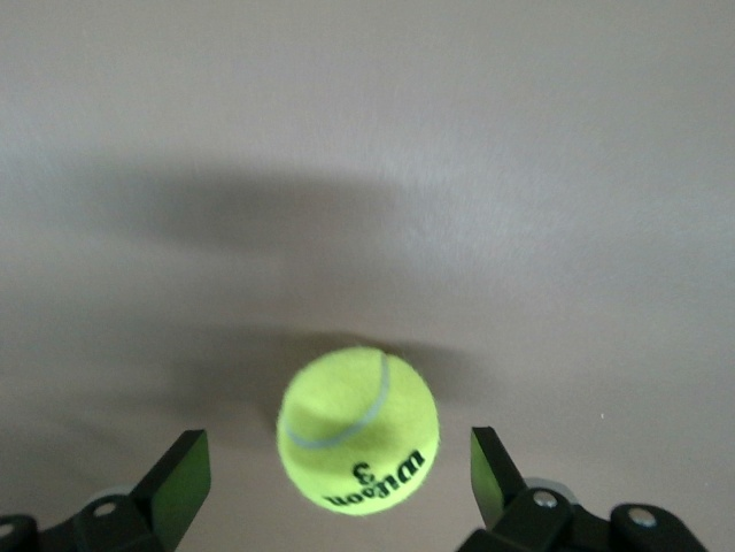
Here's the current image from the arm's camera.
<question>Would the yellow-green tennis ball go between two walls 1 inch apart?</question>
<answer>nope</answer>
